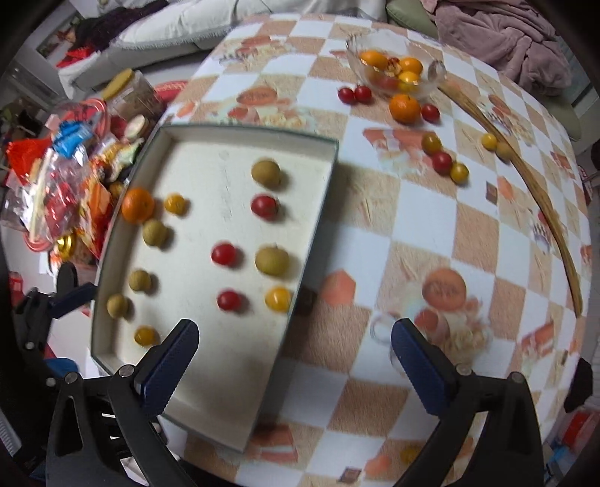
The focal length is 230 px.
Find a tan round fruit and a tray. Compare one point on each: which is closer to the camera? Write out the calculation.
Tan round fruit: at (272, 261), depth ≈ 17.5 cm
Tray: at (205, 163), depth ≈ 22.3 cm
Comparison: 17.5 < 22.3
Closer to the camera: tan round fruit
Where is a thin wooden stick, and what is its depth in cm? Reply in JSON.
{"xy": [449, 90], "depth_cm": 20.3}
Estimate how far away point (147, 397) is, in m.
0.057
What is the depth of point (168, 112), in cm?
25.2
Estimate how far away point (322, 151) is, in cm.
19.5
